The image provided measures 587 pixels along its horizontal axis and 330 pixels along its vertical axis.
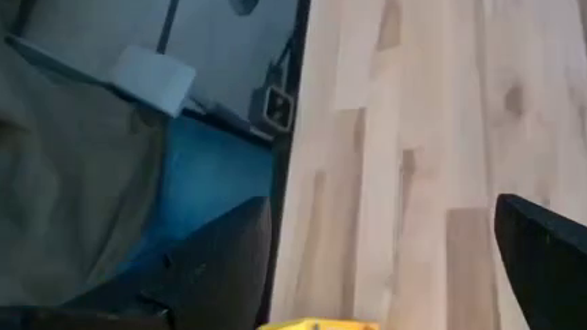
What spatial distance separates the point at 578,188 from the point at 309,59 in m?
0.344

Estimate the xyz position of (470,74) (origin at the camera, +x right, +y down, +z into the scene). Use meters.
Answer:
(0.180, -0.092, 0.427)

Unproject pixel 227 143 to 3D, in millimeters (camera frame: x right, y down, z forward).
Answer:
(-98, -33, 689)

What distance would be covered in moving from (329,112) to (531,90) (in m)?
0.220

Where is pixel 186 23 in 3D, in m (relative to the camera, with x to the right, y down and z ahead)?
(-0.462, -0.619, 1.958)

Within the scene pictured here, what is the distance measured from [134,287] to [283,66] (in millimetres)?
520

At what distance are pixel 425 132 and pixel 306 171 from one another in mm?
142

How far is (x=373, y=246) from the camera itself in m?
0.429

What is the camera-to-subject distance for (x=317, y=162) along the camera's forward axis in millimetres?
500

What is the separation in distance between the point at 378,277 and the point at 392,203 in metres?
0.071

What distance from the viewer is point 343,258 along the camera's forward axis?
44.4cm

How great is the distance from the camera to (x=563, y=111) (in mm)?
364

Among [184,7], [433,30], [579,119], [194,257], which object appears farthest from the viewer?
[184,7]

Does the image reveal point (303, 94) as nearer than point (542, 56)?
No

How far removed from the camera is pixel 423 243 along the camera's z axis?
0.401 meters

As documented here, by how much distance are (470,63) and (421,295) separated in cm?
23.3

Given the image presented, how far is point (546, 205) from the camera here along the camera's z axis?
35.0 centimetres

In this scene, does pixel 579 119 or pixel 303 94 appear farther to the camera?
pixel 303 94

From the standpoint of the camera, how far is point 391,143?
45.4 cm

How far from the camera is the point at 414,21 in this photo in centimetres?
48.7

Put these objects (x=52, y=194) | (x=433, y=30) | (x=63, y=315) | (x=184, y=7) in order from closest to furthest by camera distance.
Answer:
(x=63, y=315), (x=433, y=30), (x=52, y=194), (x=184, y=7)

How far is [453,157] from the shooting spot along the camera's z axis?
40.9cm

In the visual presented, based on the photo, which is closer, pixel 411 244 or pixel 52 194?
pixel 411 244
